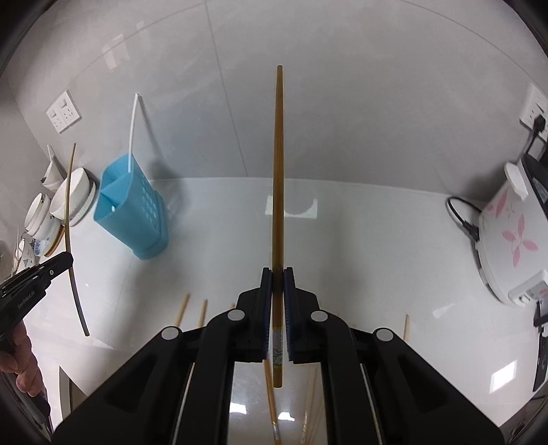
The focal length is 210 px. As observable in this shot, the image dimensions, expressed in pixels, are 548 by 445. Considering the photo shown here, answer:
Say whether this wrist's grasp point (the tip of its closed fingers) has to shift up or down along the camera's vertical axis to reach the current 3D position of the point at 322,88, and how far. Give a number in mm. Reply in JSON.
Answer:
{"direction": "up", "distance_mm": 218}

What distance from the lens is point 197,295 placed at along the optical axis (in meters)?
0.292

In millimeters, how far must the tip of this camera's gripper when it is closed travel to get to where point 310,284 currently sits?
172

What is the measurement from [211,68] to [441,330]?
1.668 feet

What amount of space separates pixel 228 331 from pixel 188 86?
0.326 metres

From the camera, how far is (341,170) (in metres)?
0.356

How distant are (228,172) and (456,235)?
466 mm

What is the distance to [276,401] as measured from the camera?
200mm

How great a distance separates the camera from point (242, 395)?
0.680ft

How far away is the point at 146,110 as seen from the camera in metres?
0.283

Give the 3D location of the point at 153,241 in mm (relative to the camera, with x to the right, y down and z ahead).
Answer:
(-217, 29, 320)

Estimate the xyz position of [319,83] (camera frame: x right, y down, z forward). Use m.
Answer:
(0.055, -0.186, 0.229)

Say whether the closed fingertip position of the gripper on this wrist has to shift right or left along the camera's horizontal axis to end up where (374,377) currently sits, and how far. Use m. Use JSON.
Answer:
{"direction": "right", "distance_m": 0.033}

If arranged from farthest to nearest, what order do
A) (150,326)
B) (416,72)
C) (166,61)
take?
1. (150,326)
2. (166,61)
3. (416,72)

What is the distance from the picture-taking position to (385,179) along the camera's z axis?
0.353m

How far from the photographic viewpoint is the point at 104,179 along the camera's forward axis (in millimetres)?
293

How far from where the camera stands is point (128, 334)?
256mm

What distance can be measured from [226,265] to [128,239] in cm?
17.3

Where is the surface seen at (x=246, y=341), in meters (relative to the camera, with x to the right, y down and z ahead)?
(-0.012, 0.044, 0.070)

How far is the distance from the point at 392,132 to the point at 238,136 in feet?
0.818

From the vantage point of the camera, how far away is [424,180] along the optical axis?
0.331 meters

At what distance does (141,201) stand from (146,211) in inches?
0.69

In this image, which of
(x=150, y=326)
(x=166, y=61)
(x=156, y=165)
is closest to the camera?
(x=166, y=61)

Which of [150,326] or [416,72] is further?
[150,326]

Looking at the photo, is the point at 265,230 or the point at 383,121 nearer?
the point at 383,121

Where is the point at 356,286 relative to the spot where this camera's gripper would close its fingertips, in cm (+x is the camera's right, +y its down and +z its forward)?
(11.1, 5.2, 14.8)
